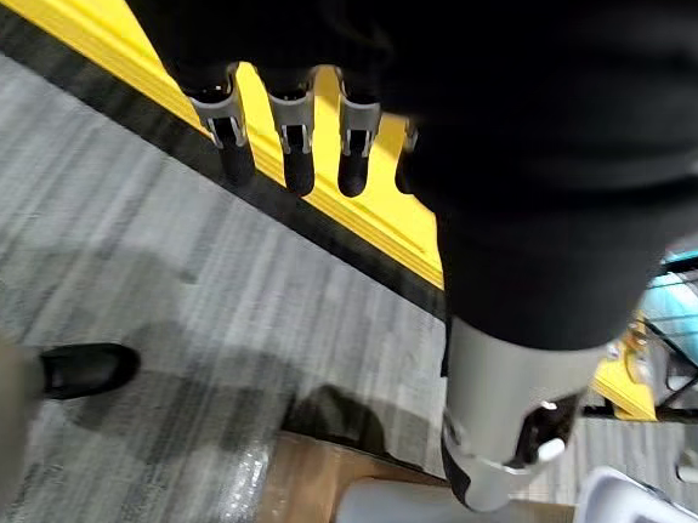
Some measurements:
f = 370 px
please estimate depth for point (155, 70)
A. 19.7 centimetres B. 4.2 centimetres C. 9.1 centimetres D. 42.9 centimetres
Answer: D. 42.9 centimetres
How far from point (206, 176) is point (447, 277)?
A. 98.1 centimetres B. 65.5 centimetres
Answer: B. 65.5 centimetres
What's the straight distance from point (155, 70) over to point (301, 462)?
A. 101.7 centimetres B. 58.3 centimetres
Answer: B. 58.3 centimetres
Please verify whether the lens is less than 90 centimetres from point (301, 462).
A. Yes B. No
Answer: A. Yes
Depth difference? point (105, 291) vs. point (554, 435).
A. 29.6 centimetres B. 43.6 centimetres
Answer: B. 43.6 centimetres
